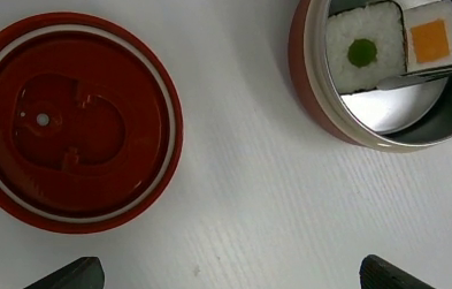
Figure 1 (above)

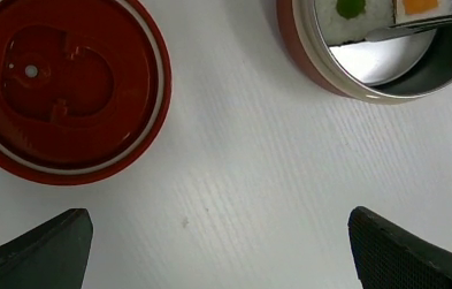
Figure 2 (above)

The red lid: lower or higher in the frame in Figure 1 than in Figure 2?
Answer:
lower
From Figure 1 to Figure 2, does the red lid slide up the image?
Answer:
yes
